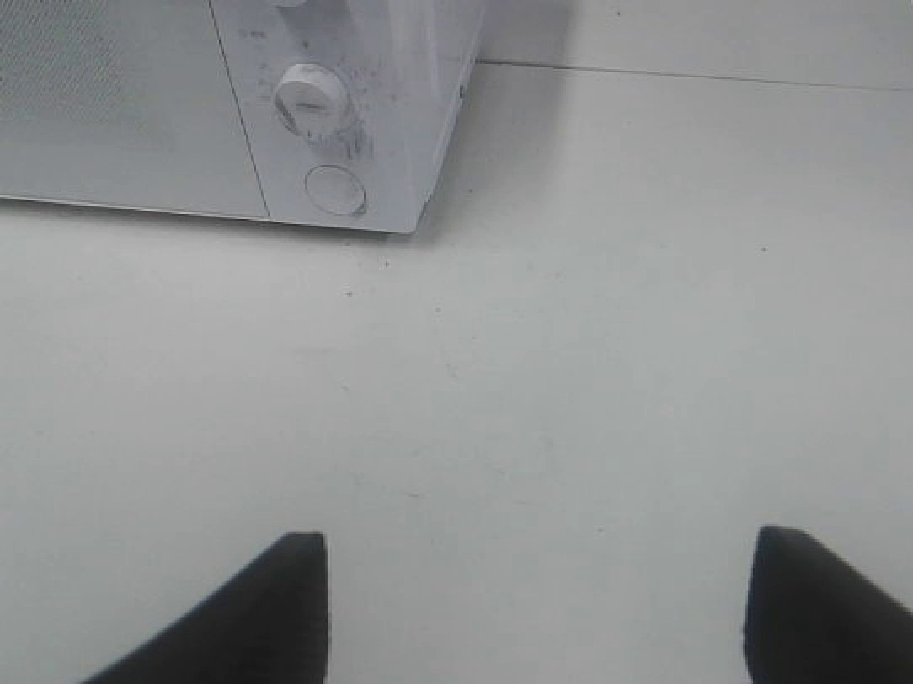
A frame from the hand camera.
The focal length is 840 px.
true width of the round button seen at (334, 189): 4 cm
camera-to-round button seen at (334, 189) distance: 51 cm
